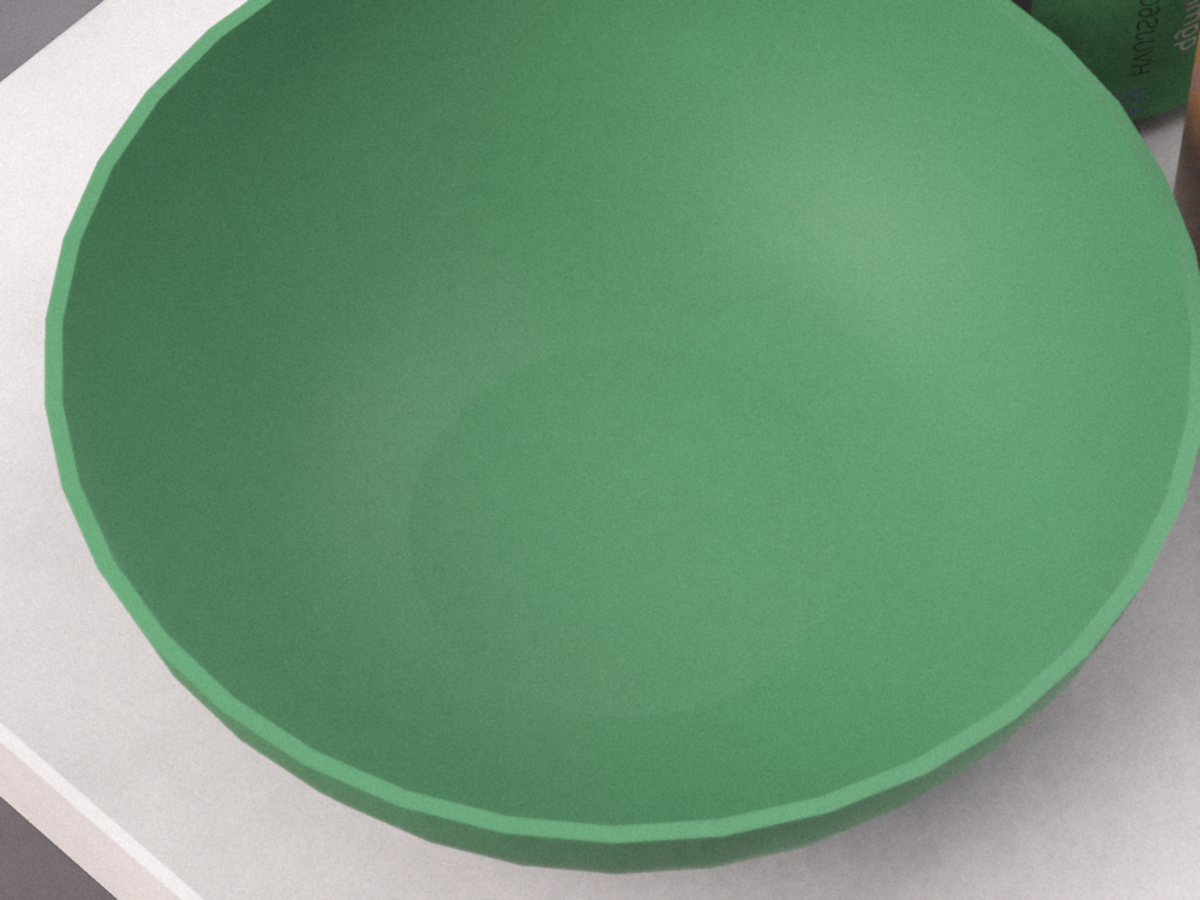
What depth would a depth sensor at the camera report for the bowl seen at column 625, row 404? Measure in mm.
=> Approx. 782 millimeters
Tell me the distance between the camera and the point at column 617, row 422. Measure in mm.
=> Approx. 780 millimeters
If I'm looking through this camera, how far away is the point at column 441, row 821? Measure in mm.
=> Approx. 668 millimeters
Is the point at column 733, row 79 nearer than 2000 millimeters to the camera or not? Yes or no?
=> Yes
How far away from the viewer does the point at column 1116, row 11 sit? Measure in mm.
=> Approx. 785 millimeters
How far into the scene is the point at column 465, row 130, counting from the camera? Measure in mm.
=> Approx. 788 millimeters
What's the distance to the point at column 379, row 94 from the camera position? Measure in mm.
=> Approx. 779 millimeters
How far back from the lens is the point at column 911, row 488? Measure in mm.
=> Approx. 768 millimeters
